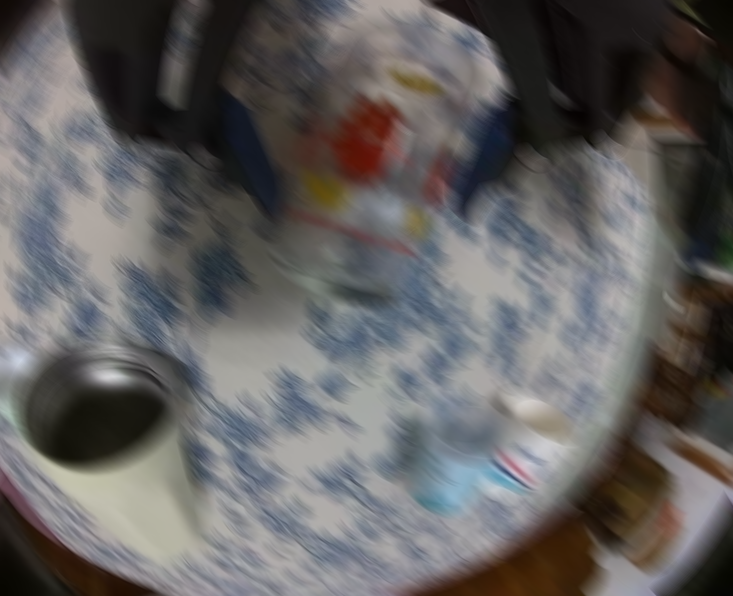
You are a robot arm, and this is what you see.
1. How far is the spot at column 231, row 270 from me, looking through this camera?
12.6 cm
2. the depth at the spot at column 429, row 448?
15.6 cm
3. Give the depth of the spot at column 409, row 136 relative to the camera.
7.9 cm
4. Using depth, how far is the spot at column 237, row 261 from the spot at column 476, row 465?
17.8 cm
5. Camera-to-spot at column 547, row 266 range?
19.3 cm
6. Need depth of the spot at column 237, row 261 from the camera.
12.6 cm
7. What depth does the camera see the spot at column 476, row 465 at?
13.9 cm
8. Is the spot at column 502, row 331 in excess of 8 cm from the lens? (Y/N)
Y
